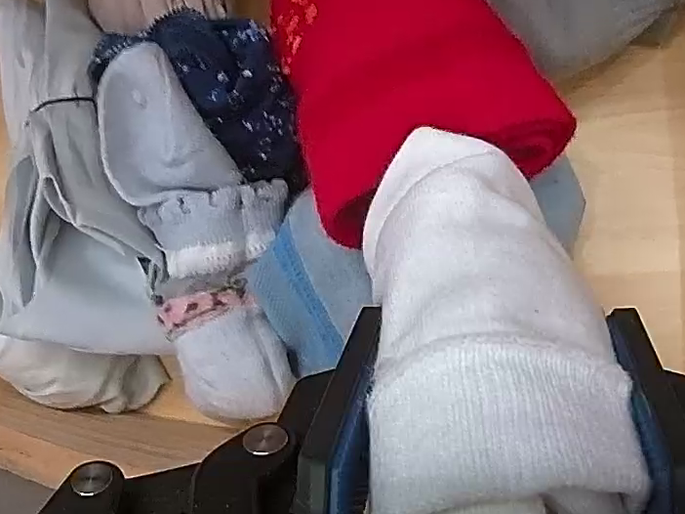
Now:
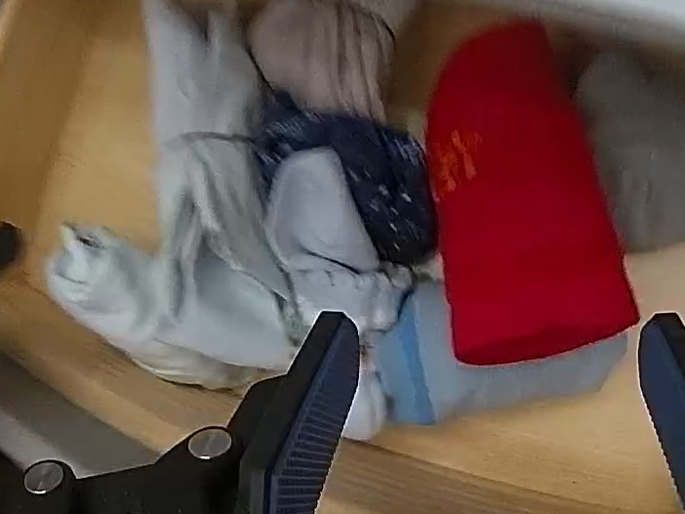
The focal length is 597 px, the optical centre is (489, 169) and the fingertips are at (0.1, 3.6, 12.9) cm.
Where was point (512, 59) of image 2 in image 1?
out of view
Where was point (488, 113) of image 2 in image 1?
out of view
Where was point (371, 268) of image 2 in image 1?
[229, 181]
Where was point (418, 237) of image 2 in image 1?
[284, 134]
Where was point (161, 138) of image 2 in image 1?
[15, 134]
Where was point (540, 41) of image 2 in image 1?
out of view
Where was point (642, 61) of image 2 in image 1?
out of view
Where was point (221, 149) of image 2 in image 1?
[63, 109]
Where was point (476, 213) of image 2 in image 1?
[329, 58]
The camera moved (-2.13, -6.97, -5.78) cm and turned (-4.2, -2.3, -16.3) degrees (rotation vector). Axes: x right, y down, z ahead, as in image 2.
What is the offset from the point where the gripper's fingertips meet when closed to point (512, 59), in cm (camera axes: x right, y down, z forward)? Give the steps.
Match in image 1: out of view, so can't triangulate
Depth ≈ 23.3 cm
Right of the camera = (x − centre x) × depth ÷ focal length = (512 − 489) × 23.3 ÷ 597 = 0.9 cm
Down from the camera = (y − centre y) × depth ÷ focal length = (59 − 169) × 23.3 ÷ 597 = -4.3 cm
From the fingertips = (right, down, depth) − fingertips = (0.9, -4.3, 23.3) − (0.1, 3.6, 12.9) = (0.8, -7.9, 10.4) cm
Would the fingertips close on that exact spot? no
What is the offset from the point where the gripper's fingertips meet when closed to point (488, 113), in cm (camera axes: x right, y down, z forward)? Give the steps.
Match in image 1: out of view, so can't triangulate
Depth ≈ 22.5 cm
Right of the camera = (x − centre x) × depth ÷ focal length = (488 − 489) × 22.5 ÷ 597 = 0.0 cm
Down from the camera = (y − centre y) × depth ÷ focal length = (113 − 169) × 22.5 ÷ 597 = -2.1 cm
From the fingertips = (right, down, depth) − fingertips = (0.0, -2.1, 22.5) − (0.1, 3.6, 12.9) = (-0.1, -5.7, 9.6) cm
Would the fingertips close on that exact spot? no
